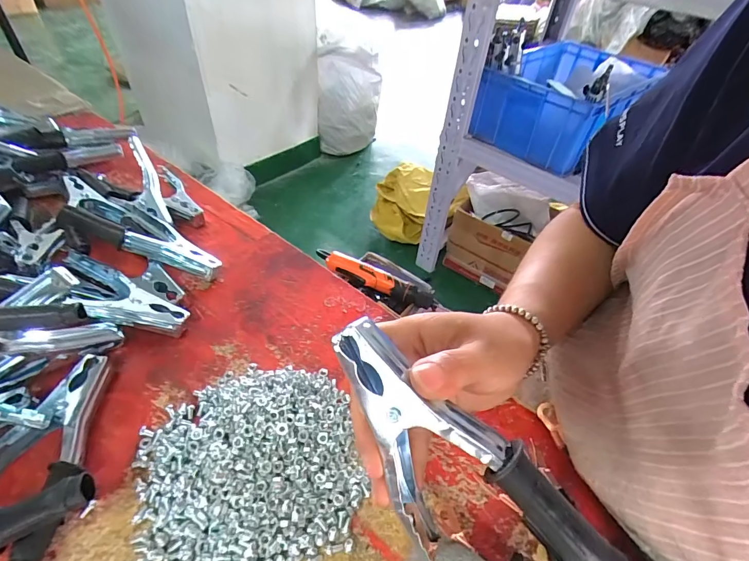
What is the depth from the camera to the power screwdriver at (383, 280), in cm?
79.2
